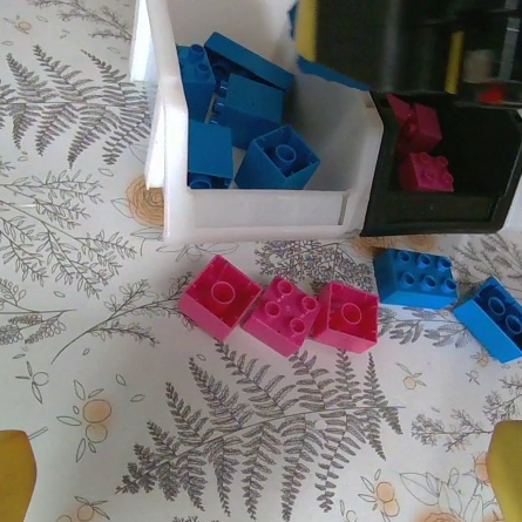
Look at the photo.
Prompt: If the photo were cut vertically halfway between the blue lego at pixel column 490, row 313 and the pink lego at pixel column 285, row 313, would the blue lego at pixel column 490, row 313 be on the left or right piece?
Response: right

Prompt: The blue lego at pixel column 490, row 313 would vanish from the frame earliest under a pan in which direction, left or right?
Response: left

